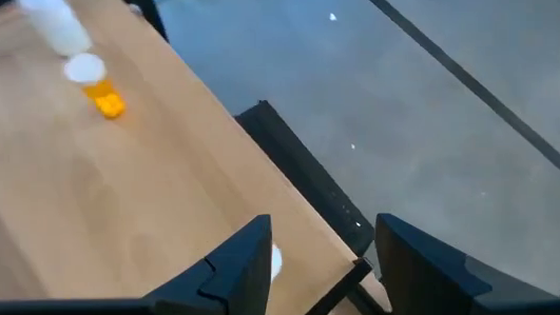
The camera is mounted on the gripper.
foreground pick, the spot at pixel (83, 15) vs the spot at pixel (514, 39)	spot at pixel (83, 15)
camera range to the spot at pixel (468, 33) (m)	1.79
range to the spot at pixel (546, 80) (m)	1.74
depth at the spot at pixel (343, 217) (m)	0.80
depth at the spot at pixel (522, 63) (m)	1.76
